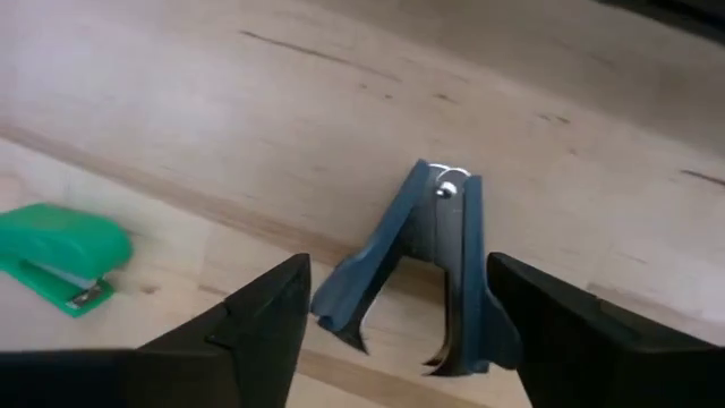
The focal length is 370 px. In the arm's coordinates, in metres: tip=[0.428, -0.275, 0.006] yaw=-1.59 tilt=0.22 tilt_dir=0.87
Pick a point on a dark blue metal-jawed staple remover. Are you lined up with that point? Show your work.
Dark blue metal-jawed staple remover: pixel (449, 232)
Spot straight below the gripper: (403, 267)
Offset right in the picture ~ 0.013 m
Offset up in the picture ~ 0.013 m
Picture right, in the arm's axes = (cos(yaw), sin(yaw)) = (cos(-1.59), sin(-1.59)) = (-0.019, -1.000)
Picture up, in the arm's axes = (-sin(yaw), cos(yaw)) = (1.000, -0.019)
Move = offset right * picture right + offset up * picture up = 0.013 * (-0.019, -1.000) + 0.013 * (1.000, -0.019) = (0.013, -0.013) m
Target = tip + move = (0.428, -0.275) + (0.013, -0.013) = (0.441, -0.288) m
Length of the move = sqrt(0.013**2 + (-0.013)**2) = 0.018 m
Lined up (within 0.02 m)? 0.018 < 0.02, so yes
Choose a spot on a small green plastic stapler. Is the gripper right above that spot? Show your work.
Small green plastic stapler: pixel (59, 255)
Spot straight below the gripper: (403, 267)
Offset right in the picture ~ -0.101 m
Offset up in the picture ~ 0.003 m
Picture right, in the arm's axes = (cos(yaw), sin(yaw)) = (cos(-1.59), sin(-1.59)) = (-0.019, -1.000)
Picture up, in the arm's axes = (-sin(yaw), cos(yaw)) = (1.000, -0.019)
Move = offset right * picture right + offset up * picture up = -0.101 * (-0.019, -1.000) + 0.003 * (1.000, -0.019) = (0.005, 0.101) m
Target = tip + move = (0.428, -0.275) + (0.005, 0.101) = (0.433, -0.174) m
Length of the move = sqrt(0.005**2 + 0.101**2) = 0.101 m
Lined up (within 0.02 m)? 0.101 >= 0.02, so no
